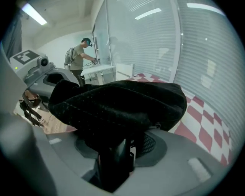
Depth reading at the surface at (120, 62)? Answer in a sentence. Seen from the camera, the surface at (120, 62) lies at a depth of 83.5 cm.
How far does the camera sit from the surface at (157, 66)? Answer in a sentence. The scene depth at the surface at (157, 66) is 40.0 cm.
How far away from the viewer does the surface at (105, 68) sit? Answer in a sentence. Relative to the camera, the surface at (105, 68) sits at a depth of 96.4 cm.
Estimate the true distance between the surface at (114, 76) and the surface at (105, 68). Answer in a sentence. The surface at (114, 76) and the surface at (105, 68) sit about 31.0 cm from each other.
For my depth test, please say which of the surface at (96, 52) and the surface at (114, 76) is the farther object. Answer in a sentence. Of the surface at (96, 52) and the surface at (114, 76), the more distant from the viewpoint is the surface at (96, 52).
